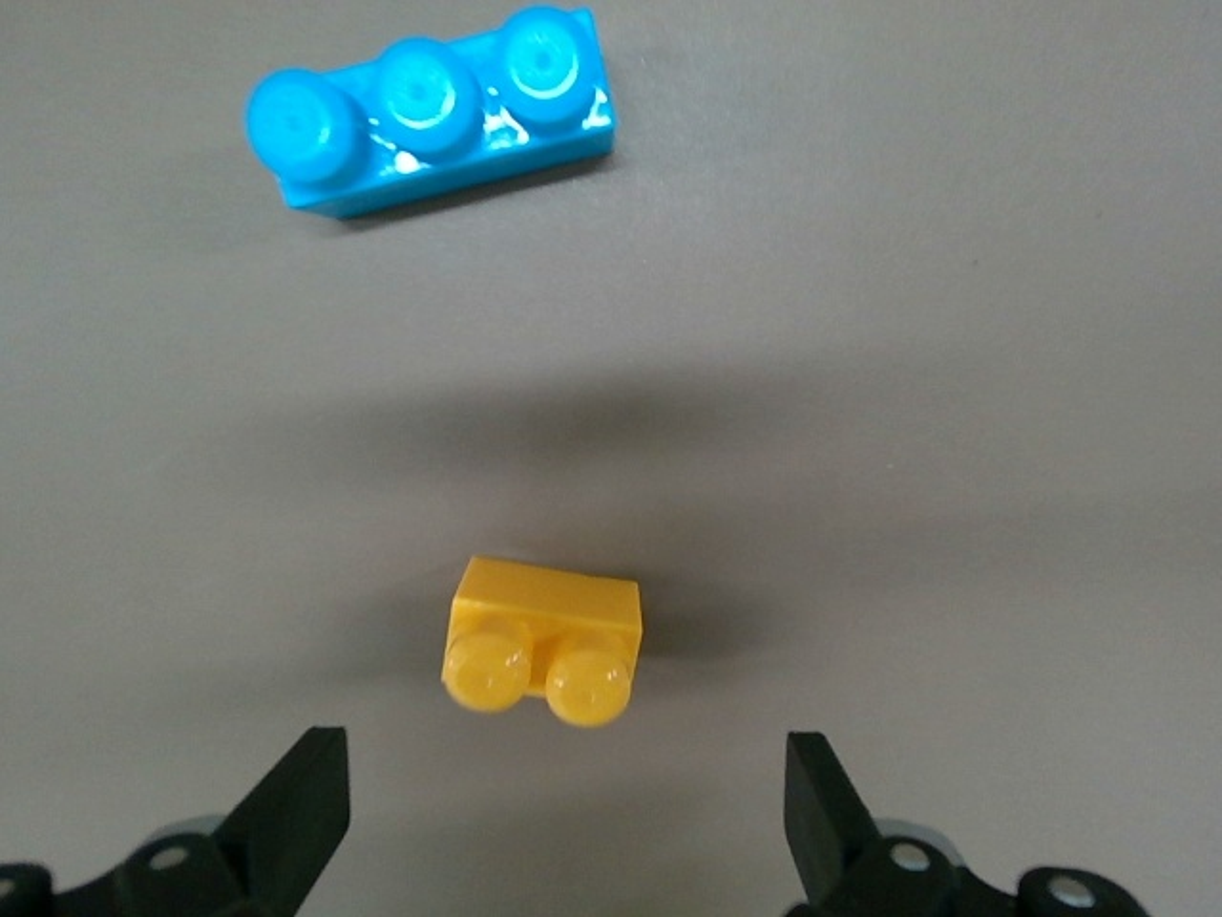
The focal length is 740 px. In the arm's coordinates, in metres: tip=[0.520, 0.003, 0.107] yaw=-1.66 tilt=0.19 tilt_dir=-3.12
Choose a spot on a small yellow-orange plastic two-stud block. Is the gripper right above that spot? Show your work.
Small yellow-orange plastic two-stud block: pixel (537, 631)
Spot straight below the gripper: (581, 552)
Error right in the picture ≈ -0.014 m
Error up in the picture ≈ -0.012 m
Picture right, in the arm's axes = (cos(yaw), sin(yaw)) = (cos(-1.66), sin(-1.66)) = (-0.089, -0.996)
Picture up, in the arm's axes = (-sin(yaw), cos(yaw)) = (0.996, -0.089)
Move = error right * picture right + error up * picture up = -0.014 * (-0.089, -0.996) + (-0.012) * (0.996, -0.089) = (-0.011, 0.015) m
New position = tip + move = (0.520, 0.003) + (-0.011, 0.015) = (0.509, 0.018) m
Length of the move = sqrt((-0.011)^2 + 0.015^2) = 0.019 m
Lined up (within 0.02 m)? 0.019 < 0.02, so yes
